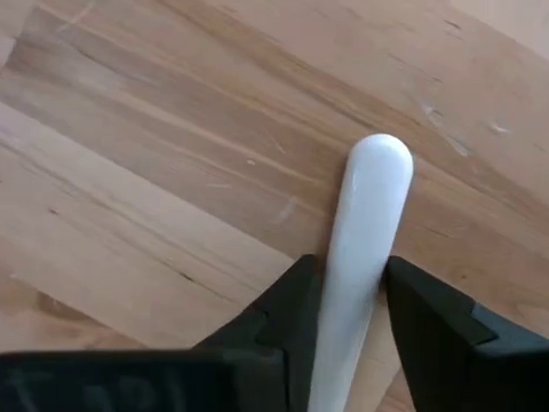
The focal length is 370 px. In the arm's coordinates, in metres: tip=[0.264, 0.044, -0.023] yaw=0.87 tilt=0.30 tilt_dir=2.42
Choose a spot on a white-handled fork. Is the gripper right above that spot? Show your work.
White-handled fork: pixel (359, 245)
Going straight down, the gripper lands at: (357, 268)
Error right in the image ≈ -0.001 m
Error up in the image ≈ 0.010 m
Image right, in the arm's axes = (cos(yaw), sin(yaw)) = (cos(0.87), sin(0.87)) = (0.645, 0.764)
Image up, in the arm's axes = (-sin(yaw), cos(yaw)) = (-0.764, 0.645)
Move = error right × image right + error up × image up = -0.001 × (0.645, 0.764) + 0.010 × (-0.764, 0.645) = (-0.008, 0.006) m
Target = tip + move = (0.264, 0.044) + (-0.008, 0.006) = (0.256, 0.050) m
Length of the move = √((-0.008)² + 0.006²) = 0.010 m
Lined up (within 0.02 m)? 0.010 < 0.02, so yes
